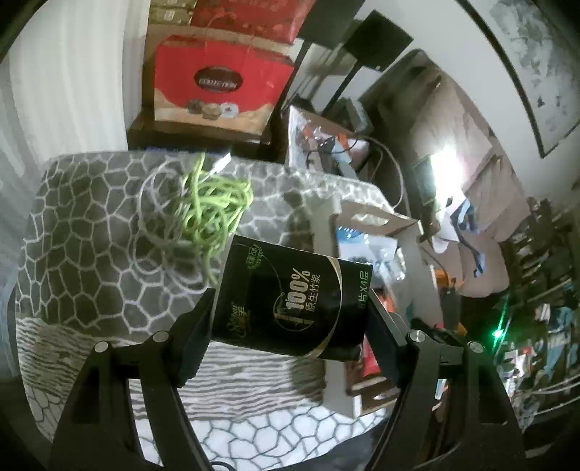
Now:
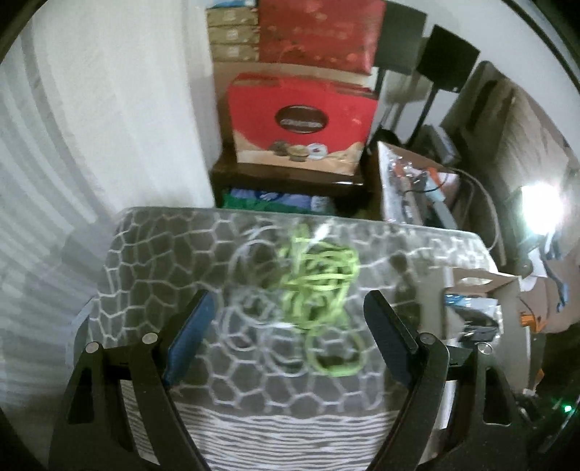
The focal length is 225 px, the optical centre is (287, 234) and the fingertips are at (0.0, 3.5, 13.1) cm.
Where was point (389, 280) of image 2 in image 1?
[283, 212]
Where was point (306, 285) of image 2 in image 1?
[202, 206]
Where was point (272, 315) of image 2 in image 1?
[174, 238]
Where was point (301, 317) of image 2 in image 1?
[199, 236]
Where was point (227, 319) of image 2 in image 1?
[135, 244]
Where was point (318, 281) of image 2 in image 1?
[214, 204]
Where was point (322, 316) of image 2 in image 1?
[218, 237]
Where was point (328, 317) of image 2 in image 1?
[224, 238]
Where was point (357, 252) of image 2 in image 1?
[253, 186]
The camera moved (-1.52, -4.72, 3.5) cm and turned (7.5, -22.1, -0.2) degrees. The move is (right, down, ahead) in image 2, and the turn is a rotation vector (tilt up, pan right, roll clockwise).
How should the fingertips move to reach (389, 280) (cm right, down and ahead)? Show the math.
Same point in image 1: (283, 212)
Lens distortion: too large to triangulate
Depth by eye ≈ 25.2 cm
Right of the camera ≈ 12.5 cm
Down from the camera ≈ 5.8 cm
From the fingertips = (right, down, depth) - fingertips = (12.5, 5.8, 25.2) - (0.0, 3.5, 13.1) = (12.5, 2.3, 12.1) cm
Between the fingers? no
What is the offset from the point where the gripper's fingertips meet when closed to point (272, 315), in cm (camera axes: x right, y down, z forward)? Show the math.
Same point in image 1: (174, 238)
Lens distortion: too large to triangulate
Depth by eye ≈ 22.5 cm
Right of the camera ≈ -1.6 cm
Down from the camera ≈ 8.5 cm
From the fingertips = (right, down, depth) - fingertips = (-1.6, 8.5, 22.5) - (0.0, 3.5, 13.1) = (-1.6, 5.0, 9.4) cm
Between the fingers? no
